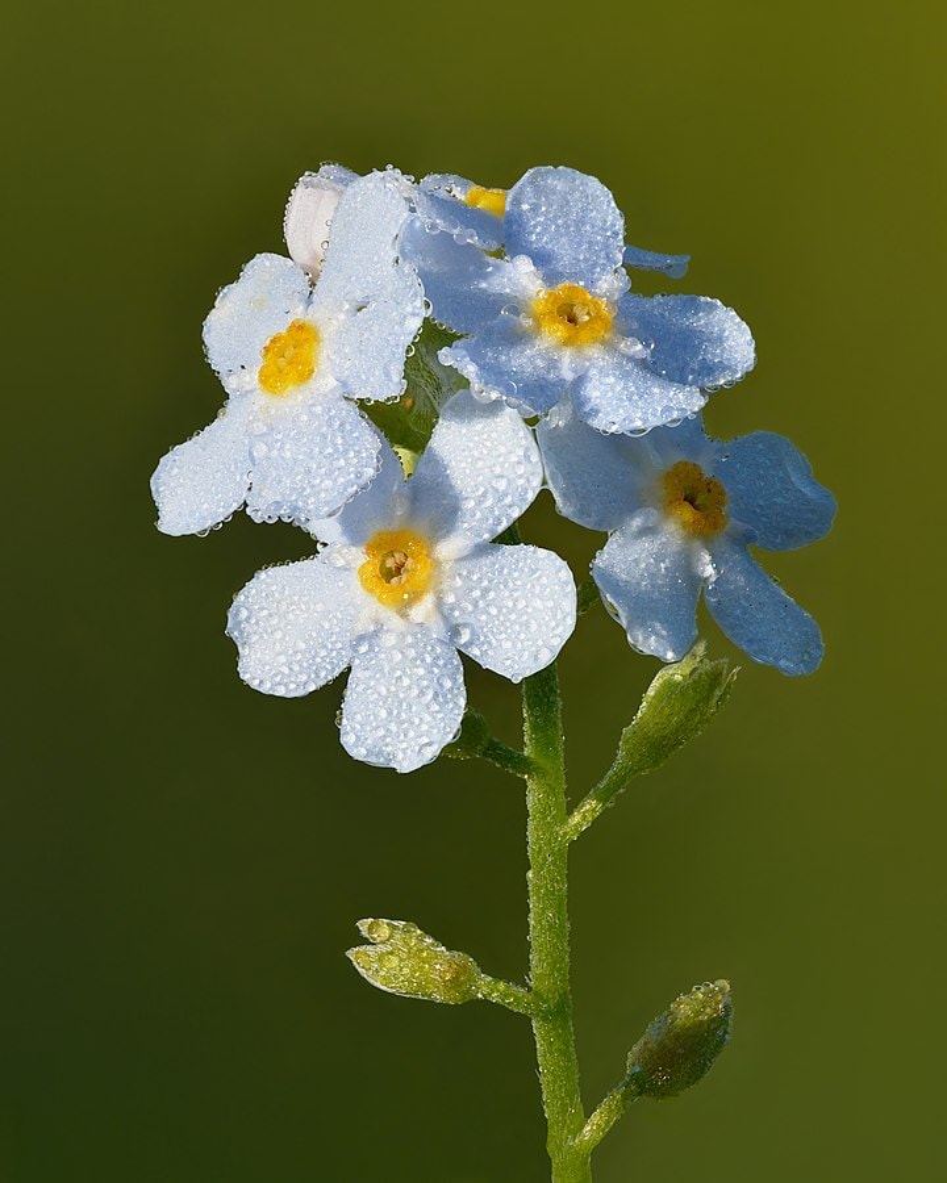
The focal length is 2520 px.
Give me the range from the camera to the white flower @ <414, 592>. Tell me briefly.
Depth: 5.7 cm.

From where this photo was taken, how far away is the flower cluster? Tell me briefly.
Looks like 5.7 cm.

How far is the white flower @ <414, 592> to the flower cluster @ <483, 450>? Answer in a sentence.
The distance is about 0.4 cm.

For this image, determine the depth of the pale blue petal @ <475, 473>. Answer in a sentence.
It's 5.7 cm away.

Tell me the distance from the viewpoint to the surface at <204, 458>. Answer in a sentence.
It's 6.0 cm away.

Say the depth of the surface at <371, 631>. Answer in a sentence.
I'd estimate 5.7 cm.

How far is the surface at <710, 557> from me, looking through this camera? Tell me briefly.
Roughly 5.9 cm.

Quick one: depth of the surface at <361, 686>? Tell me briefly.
Close to 5.7 cm.

